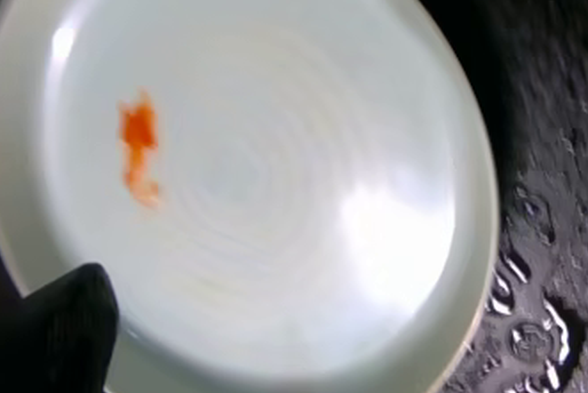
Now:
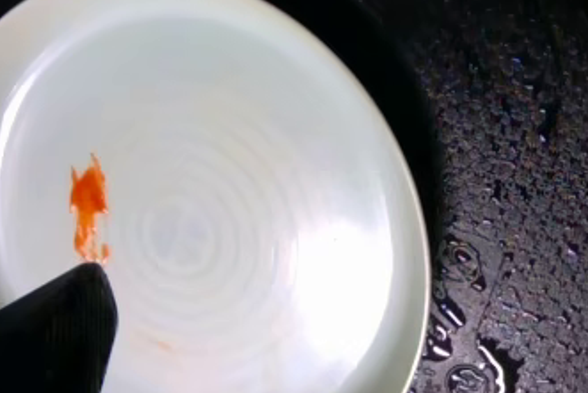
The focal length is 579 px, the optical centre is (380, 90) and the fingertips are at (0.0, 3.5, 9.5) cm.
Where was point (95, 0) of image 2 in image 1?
out of view
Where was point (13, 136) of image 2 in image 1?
[64, 70]
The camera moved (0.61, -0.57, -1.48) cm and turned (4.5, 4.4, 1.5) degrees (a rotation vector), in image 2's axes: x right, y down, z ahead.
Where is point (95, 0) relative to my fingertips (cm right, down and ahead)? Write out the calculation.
In image 1: out of view, so can't triangulate
Depth ≈ 19.5 cm
Right of the camera = (x − centre x) × depth / focal length = (95 − 380) × 19.5 / 579 = -9.6 cm
Down from the camera = (y − centre y) × depth / focal length = (0 − 90) × 19.5 / 579 = -3.0 cm
Offset = (right, down, depth) − fingertips = (-9.6, -3.0, 19.5) − (0.0, 3.5, 9.5) = (-9.6, -6.5, 10.0) cm
Is that point where the fingertips would close? no
